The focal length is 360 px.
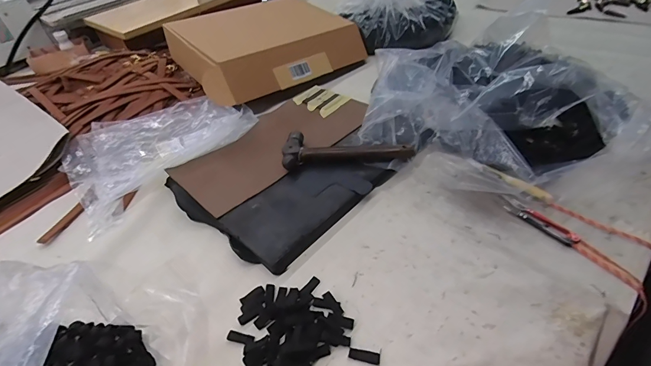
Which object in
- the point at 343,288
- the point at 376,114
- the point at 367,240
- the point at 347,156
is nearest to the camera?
the point at 343,288

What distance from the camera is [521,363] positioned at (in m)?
0.324

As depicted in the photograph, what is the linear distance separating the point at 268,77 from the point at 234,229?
37.9 cm

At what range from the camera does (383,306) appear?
0.380 m

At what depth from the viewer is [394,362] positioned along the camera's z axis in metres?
0.337

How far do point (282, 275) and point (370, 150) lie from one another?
8.95 inches

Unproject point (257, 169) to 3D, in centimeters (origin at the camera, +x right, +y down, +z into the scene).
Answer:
(-11.0, -2.2, 58.0)

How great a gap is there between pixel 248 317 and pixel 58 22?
1268mm

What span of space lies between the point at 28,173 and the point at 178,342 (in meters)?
0.487

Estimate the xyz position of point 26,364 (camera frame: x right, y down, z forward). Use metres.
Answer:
(-0.201, 0.122, 0.239)

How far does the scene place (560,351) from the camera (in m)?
0.327

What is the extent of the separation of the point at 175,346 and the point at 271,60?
1.865 feet

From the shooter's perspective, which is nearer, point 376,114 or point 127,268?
point 127,268

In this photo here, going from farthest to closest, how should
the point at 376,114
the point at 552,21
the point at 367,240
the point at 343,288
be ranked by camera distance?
the point at 552,21, the point at 376,114, the point at 367,240, the point at 343,288

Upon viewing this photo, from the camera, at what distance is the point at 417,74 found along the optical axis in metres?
0.593

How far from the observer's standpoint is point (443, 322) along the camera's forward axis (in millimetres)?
360

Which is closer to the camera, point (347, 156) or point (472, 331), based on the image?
point (472, 331)

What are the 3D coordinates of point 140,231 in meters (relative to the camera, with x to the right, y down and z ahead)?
(-0.264, 0.069, 0.509)

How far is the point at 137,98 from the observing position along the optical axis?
73.8 centimetres

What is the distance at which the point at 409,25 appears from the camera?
863mm

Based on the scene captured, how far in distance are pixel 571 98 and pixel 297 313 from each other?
54.6 cm

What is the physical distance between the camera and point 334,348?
0.352m

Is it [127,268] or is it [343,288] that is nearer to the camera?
[343,288]
